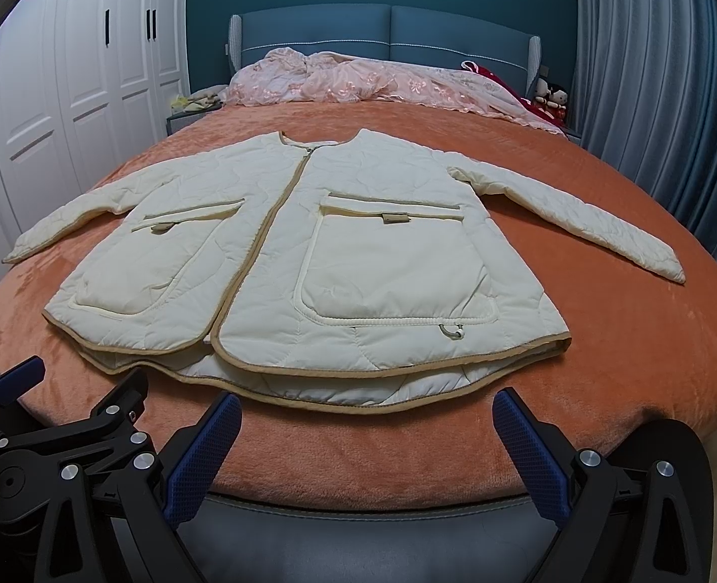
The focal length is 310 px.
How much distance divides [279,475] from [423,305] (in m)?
0.147

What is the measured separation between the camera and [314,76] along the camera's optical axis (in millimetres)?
1221

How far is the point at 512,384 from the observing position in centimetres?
19.7

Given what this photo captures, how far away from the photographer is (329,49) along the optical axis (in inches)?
55.93

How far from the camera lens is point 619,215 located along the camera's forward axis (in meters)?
0.495

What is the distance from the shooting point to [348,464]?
17.1 cm

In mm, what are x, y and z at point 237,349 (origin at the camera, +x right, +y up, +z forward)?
(-76, -35, 183)

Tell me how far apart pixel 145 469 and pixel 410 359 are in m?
0.157

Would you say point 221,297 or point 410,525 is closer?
point 410,525

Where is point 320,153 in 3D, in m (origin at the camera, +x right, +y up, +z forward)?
(-0.067, 0.238, 0.502)

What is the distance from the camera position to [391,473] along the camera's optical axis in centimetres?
16.7

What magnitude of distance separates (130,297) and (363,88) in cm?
137.1

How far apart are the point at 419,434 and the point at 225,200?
1.135ft

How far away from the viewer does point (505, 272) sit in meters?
0.239

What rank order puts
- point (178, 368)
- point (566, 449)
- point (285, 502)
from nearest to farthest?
1. point (566, 449)
2. point (285, 502)
3. point (178, 368)

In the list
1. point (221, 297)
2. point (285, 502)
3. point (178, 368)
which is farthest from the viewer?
point (221, 297)

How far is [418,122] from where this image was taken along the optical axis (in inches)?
34.69

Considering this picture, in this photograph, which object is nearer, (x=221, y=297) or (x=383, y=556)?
(x=383, y=556)

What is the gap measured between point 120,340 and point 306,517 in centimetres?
18.2

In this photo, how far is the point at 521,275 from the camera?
0.783 feet

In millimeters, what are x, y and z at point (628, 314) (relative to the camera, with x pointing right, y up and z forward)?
(309, -21, 258)

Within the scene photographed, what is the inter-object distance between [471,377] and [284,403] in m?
0.121
